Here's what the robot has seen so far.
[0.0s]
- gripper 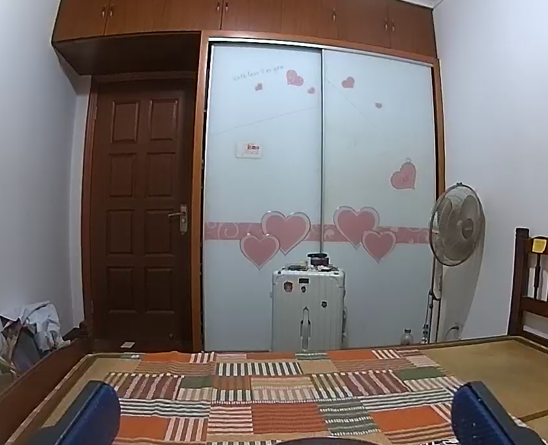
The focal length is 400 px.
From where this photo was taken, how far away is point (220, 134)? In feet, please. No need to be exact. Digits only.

8

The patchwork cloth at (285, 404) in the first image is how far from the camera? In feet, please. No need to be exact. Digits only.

3

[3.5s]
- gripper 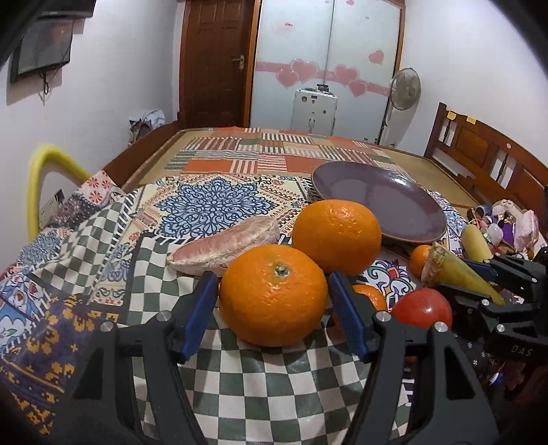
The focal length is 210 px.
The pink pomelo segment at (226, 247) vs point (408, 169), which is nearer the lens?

pink pomelo segment at (226, 247)

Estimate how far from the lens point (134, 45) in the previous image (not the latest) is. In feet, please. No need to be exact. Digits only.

8

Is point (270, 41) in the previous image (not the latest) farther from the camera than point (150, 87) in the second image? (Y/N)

Y

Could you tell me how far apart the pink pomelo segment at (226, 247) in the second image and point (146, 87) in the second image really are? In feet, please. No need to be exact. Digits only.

7

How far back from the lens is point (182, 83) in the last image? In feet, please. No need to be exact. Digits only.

7

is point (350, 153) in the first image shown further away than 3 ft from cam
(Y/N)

Y

